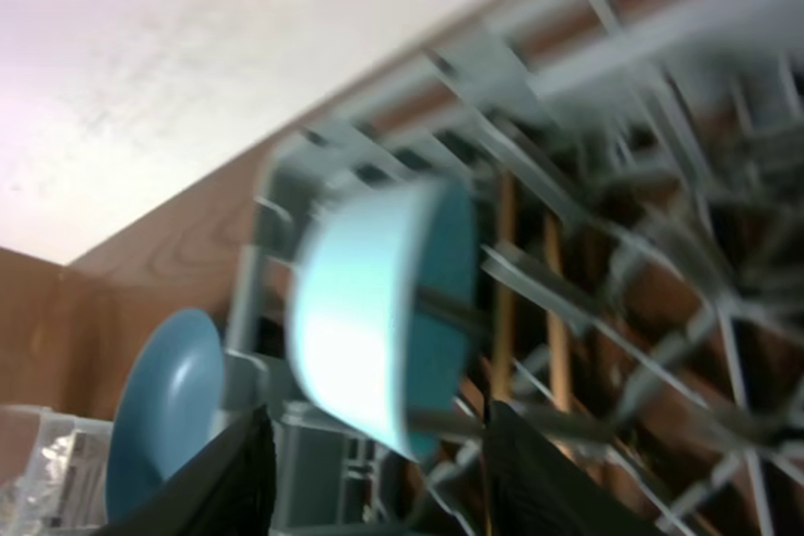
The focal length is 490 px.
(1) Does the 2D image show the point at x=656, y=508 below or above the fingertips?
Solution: below
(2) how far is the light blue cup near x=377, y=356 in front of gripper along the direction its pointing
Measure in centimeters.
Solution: 6 cm
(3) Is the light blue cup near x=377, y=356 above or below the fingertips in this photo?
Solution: above
